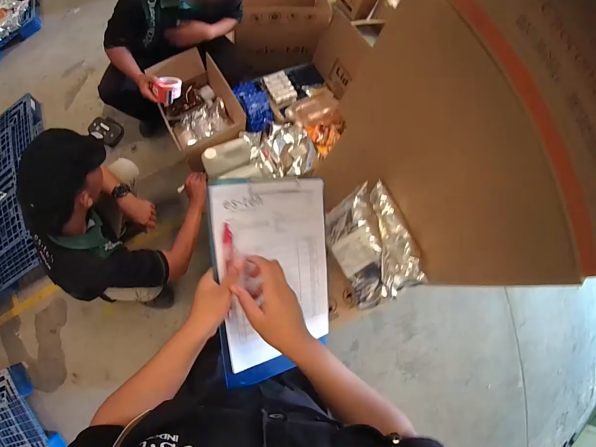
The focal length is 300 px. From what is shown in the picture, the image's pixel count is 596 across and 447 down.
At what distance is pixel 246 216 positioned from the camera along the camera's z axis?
0.451m

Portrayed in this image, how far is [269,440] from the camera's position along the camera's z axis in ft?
0.643

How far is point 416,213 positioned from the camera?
0.646m

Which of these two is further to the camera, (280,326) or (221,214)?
(221,214)

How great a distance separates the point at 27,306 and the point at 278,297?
1.614 metres

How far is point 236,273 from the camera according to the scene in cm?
42.5

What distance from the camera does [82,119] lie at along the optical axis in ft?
4.257

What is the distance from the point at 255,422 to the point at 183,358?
178 mm

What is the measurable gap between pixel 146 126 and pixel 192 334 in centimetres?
132.3

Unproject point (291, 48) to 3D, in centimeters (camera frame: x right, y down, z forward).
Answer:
(-1.8, -91.3, 139.0)

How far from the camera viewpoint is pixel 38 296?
44.17 inches

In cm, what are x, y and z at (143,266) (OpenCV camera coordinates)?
(-44.6, 12.0, 79.2)

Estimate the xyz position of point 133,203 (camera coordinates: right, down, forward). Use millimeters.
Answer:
(-491, -68, 812)

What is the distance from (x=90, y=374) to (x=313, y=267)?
54.37 inches

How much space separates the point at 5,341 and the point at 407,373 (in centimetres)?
229.6

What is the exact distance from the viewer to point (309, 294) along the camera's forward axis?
538 mm

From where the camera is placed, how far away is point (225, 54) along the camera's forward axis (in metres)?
1.311

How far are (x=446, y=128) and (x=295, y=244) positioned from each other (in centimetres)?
39.0

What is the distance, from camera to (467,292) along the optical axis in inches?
62.19
